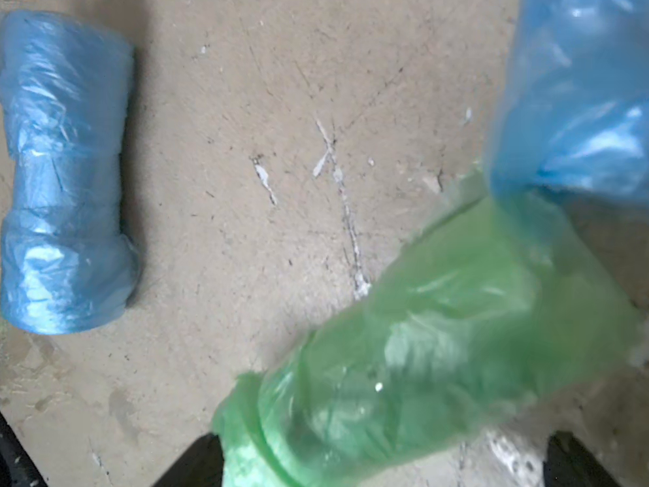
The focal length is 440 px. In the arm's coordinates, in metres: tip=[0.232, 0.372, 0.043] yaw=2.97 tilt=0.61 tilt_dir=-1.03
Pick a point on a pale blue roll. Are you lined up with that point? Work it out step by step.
Pale blue roll: pixel (64, 64)
Going straight down, the gripper lands at: (391, 450)
Gap right in the picture ≈ -0.119 m
Gap up in the picture ≈ 0.093 m
Picture right, in the arm's axes = (cos(yaw), sin(yaw)) = (cos(2.97), sin(2.97)) = (-0.985, 0.171)
Picture up, in the arm's axes = (-sin(yaw), cos(yaw)) = (-0.171, -0.985)
Move = gap right × picture right + gap up × picture up = -0.119 × (-0.985, 0.171) + 0.093 × (-0.171, -0.985) = (0.101, -0.112) m
New position = tip + move = (0.232, 0.372) + (0.101, -0.112) = (0.333, 0.260) m
Length of the move = √(0.101² + (-0.112)²) = 0.151 m
Lined up (within 0.02 m)? 0.151 ≥ 0.02, so no
